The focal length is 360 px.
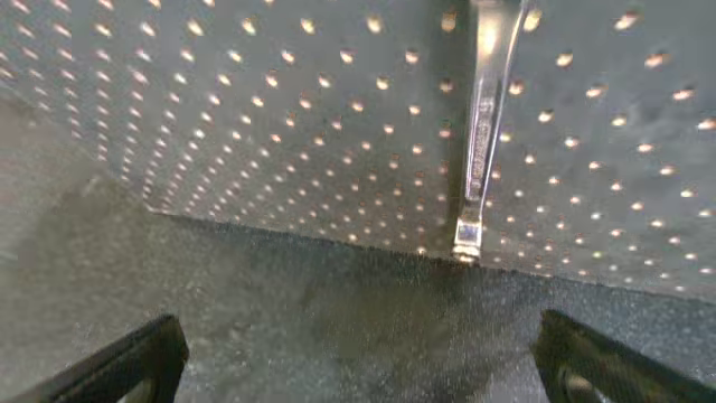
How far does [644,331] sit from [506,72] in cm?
20.0

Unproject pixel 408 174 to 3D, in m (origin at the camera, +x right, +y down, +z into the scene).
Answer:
(0.032, -0.015, 0.197)

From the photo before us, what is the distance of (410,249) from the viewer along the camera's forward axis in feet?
0.88

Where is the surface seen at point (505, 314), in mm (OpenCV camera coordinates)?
(104, 75, 242)

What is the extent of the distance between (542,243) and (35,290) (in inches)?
16.89

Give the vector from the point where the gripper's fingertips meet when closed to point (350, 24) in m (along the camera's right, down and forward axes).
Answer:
(0.000, -0.101, 0.036)

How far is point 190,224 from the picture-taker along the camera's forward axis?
1.093 ft

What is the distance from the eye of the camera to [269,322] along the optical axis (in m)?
0.27

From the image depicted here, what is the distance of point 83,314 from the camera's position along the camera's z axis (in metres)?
0.31

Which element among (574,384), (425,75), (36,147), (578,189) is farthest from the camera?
(36,147)

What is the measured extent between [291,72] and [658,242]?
203 mm

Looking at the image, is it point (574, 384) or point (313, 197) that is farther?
point (313, 197)

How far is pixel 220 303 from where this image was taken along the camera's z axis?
0.947 ft

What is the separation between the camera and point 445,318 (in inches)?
9.79

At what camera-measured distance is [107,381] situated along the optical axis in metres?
0.07

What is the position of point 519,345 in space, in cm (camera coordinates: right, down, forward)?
(10.9, 9.2, 23.1)

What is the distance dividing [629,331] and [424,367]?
12.8 centimetres

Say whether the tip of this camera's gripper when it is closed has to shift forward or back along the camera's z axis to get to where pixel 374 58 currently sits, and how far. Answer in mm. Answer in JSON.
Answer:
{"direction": "forward", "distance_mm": 45}

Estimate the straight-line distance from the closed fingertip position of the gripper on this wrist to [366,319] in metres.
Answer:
0.17

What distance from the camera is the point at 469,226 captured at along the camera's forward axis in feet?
0.67

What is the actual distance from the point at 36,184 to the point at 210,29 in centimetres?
39.4

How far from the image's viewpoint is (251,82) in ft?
0.56

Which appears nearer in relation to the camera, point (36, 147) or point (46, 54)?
point (46, 54)

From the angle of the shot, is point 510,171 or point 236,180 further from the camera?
point 236,180

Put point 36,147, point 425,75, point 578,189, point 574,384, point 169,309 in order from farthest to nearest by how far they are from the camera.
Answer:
point 36,147
point 169,309
point 578,189
point 425,75
point 574,384

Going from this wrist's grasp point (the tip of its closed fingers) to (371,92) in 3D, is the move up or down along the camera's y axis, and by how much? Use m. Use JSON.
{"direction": "up", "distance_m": 0.083}
